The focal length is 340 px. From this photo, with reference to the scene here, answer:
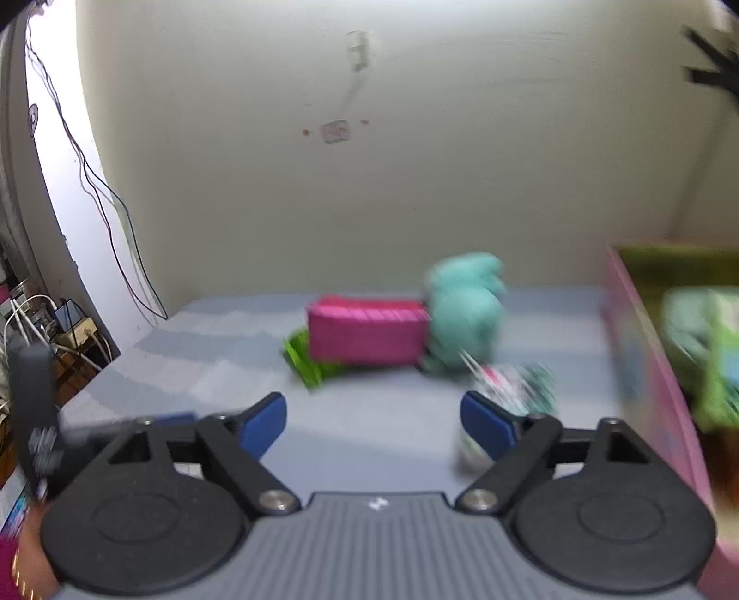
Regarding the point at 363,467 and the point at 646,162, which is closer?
the point at 363,467

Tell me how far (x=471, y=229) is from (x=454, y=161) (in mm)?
77

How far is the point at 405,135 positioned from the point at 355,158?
0.065 meters

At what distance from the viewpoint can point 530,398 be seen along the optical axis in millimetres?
195

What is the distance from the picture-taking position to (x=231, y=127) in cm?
39.0

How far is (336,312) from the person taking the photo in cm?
26.7

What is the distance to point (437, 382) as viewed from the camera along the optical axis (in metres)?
0.260

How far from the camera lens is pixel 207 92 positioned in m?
0.368

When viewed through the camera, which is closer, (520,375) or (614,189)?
(520,375)

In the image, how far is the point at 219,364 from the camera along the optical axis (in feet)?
1.163

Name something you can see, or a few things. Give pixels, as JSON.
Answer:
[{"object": "pink tin", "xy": [646, 369]}]

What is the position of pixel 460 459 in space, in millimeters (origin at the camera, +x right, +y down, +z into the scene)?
(51, 87, 193)

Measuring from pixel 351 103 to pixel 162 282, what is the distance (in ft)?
1.855

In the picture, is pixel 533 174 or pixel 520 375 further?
pixel 533 174

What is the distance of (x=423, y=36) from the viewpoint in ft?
0.843

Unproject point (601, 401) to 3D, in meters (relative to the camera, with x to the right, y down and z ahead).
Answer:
(0.155, 0.058, 0.195)

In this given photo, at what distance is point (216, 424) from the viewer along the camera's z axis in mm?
83

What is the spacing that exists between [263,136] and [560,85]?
35.3 centimetres
